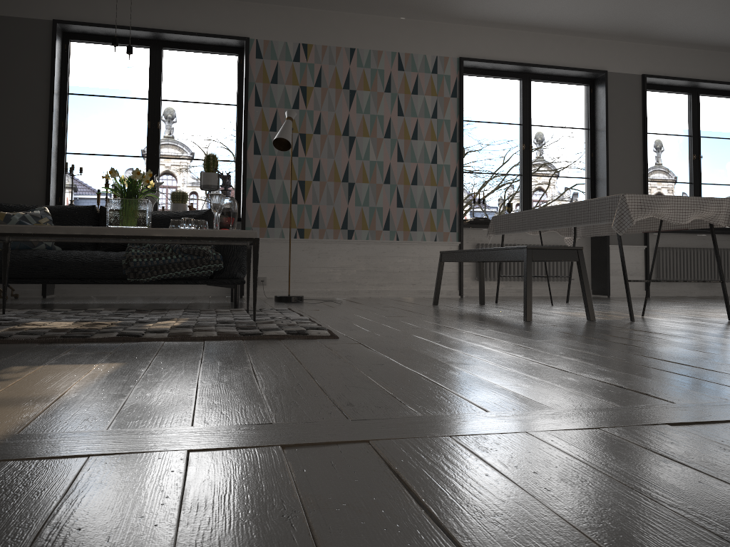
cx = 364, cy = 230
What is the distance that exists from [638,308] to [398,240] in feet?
8.03

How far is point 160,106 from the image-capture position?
20.9ft

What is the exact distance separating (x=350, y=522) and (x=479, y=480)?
24 cm

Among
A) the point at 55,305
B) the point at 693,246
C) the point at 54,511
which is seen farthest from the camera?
the point at 693,246

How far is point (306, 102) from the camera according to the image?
21.4 ft

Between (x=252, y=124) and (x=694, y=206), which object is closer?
(x=694, y=206)

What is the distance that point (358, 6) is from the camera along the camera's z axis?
6488mm

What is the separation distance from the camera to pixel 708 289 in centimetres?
784

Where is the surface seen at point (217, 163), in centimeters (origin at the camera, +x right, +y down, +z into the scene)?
(-147, -66, 625)

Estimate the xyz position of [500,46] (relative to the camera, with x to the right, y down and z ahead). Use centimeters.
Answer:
(152, -206, 705)

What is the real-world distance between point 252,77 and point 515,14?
2.84 metres

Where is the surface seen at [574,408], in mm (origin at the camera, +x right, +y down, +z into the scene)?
(476, 404, 1431)

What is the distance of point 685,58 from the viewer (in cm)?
761

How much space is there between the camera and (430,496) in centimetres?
88

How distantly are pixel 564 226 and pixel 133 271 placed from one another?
3043 mm

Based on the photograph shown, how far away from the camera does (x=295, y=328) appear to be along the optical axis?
290 cm

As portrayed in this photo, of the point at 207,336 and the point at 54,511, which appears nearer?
the point at 54,511

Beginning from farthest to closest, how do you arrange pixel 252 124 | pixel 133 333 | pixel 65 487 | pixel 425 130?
pixel 425 130 → pixel 252 124 → pixel 133 333 → pixel 65 487

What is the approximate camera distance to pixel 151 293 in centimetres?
631

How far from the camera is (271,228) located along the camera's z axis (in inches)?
250

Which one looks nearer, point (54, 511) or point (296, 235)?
point (54, 511)

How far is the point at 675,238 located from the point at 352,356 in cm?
677

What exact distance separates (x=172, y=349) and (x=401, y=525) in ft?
5.77
